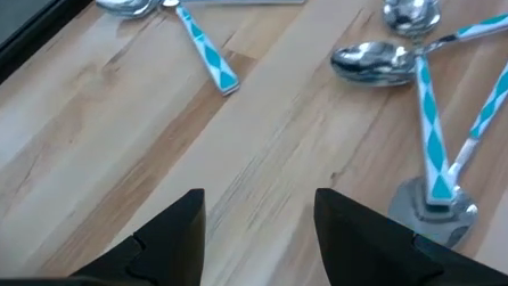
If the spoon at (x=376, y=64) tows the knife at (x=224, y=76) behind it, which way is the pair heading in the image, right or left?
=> right
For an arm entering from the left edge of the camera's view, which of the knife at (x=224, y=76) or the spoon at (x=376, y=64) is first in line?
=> the knife
